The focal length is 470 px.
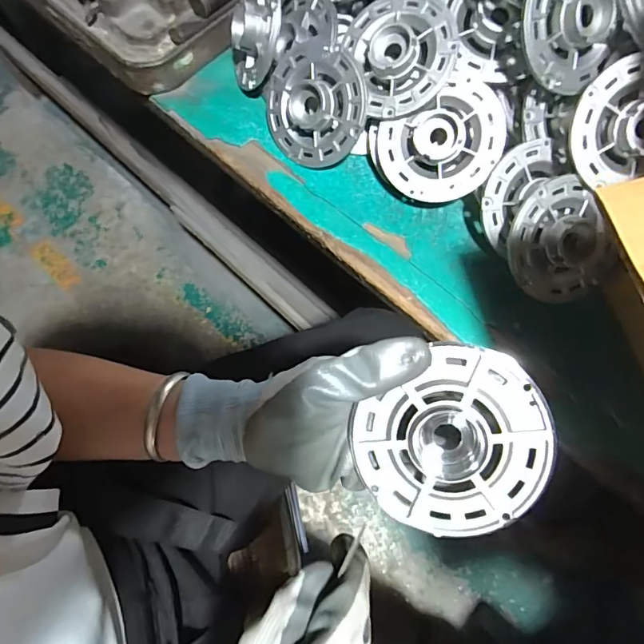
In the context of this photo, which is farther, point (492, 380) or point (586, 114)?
point (586, 114)

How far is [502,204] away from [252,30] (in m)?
0.302

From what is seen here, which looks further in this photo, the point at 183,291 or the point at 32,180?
the point at 32,180

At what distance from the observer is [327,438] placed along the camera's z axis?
0.272 meters

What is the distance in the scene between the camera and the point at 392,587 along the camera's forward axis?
0.986 meters

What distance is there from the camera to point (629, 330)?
0.415m

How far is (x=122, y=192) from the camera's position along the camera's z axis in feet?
4.196

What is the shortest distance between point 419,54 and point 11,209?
49.62 inches

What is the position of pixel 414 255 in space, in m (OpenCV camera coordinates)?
(0.090, -0.065, 0.456)

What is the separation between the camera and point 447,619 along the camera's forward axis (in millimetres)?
974

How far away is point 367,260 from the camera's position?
0.454 meters

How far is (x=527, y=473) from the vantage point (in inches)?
10.33

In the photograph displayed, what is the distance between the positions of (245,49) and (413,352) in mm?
397

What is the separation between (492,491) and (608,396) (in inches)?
8.35

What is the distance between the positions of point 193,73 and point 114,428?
409mm

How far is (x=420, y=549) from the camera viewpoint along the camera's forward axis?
1006 millimetres

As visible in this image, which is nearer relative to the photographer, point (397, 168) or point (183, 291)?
point (397, 168)

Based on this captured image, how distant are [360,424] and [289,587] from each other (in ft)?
0.332

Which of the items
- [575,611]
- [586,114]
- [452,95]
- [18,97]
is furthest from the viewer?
[18,97]

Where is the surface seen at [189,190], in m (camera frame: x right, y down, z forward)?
(-0.291, -0.289, 1.032)

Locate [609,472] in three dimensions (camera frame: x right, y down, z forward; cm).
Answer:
(24.1, 12.7, 39.5)

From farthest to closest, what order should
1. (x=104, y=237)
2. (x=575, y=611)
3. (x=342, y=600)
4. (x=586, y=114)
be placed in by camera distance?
(x=104, y=237)
(x=575, y=611)
(x=586, y=114)
(x=342, y=600)

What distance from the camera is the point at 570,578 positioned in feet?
3.299
